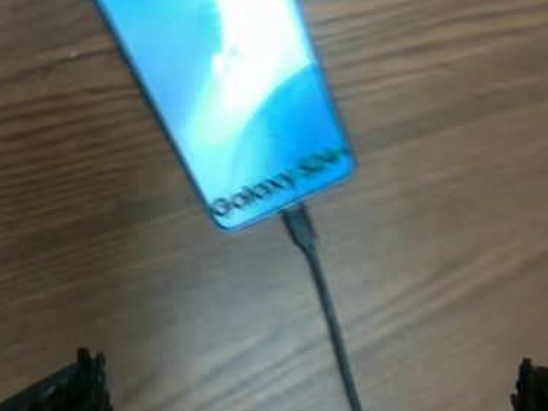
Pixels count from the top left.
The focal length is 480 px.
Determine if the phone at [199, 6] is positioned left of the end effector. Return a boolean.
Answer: true
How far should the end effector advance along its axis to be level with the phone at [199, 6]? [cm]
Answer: approximately 14.0 cm
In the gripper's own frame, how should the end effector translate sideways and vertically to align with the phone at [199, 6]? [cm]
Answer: left by 4.7 cm; up by 6.3 cm
